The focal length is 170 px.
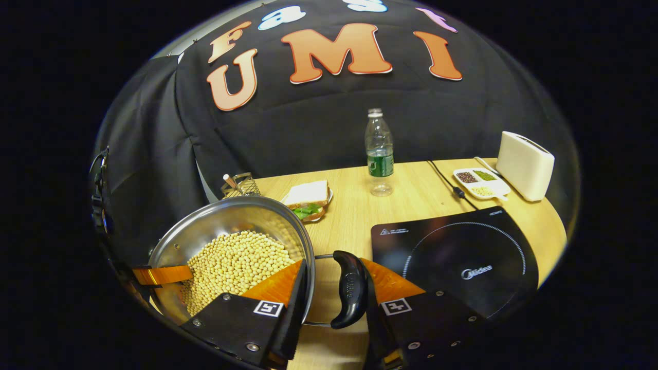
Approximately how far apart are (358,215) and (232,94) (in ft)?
2.459

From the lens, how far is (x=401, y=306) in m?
0.062

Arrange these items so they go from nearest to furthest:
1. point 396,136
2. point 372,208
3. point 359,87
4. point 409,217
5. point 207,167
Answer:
point 409,217, point 372,208, point 359,87, point 396,136, point 207,167

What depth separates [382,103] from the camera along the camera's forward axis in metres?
0.478

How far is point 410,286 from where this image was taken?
0.274 ft

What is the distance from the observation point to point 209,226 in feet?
0.783

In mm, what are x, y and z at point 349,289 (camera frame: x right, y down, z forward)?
(16, 68, 100)

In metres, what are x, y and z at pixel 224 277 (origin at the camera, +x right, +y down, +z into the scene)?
(-0.136, 0.118, 0.175)

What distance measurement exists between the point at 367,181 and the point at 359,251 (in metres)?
0.283

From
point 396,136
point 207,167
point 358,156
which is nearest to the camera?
point 396,136

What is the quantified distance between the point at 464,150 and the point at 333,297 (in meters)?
0.754

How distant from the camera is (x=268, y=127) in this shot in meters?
0.609

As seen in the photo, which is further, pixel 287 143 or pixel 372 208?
pixel 287 143

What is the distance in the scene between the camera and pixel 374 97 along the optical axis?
1.540 feet

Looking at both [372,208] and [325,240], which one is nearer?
[325,240]

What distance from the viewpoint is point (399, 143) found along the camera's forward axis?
0.562 metres

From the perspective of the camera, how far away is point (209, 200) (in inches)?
33.01

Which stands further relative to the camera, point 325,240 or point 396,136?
point 396,136

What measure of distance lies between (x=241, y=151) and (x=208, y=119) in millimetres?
286

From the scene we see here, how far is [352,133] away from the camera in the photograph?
1.893ft

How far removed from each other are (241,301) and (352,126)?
63.3 cm

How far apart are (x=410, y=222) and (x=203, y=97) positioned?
3.274 ft

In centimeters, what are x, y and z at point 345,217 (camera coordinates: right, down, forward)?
(4.4, 4.3, 37.6)
